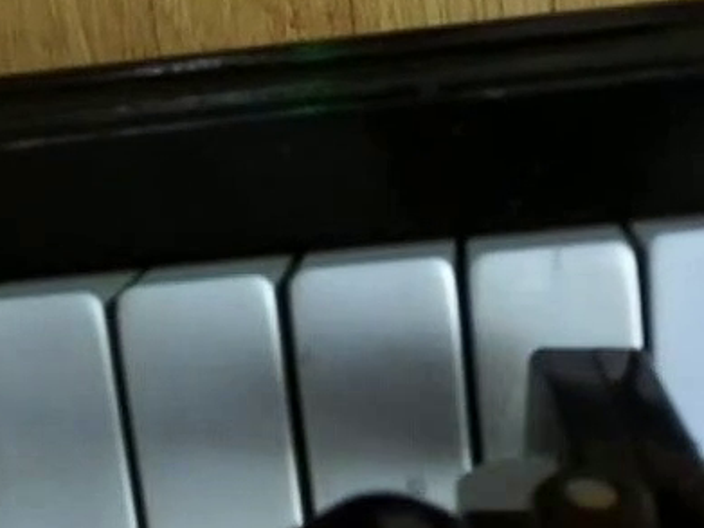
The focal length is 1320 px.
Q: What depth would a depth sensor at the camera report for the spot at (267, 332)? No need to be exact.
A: 18cm.
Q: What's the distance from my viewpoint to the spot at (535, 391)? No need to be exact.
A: Roughly 16cm.
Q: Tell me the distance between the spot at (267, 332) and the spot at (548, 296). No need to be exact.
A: Straight line: 4cm.
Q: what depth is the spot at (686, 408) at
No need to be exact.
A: The spot at (686, 408) sits about 18cm away.
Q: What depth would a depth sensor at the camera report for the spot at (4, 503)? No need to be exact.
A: I'd estimate 19cm.
